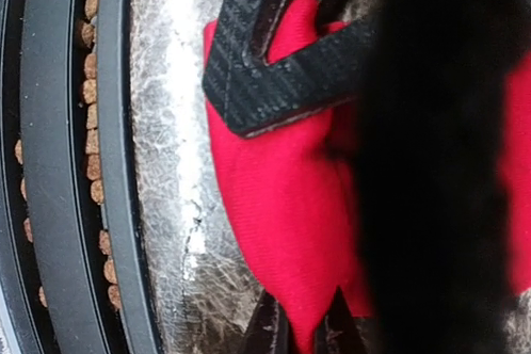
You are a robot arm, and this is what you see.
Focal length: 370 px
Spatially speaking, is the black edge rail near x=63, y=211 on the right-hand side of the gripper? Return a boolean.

false

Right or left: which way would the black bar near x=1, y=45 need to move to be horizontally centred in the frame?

right

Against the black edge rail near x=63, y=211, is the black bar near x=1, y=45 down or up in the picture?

up

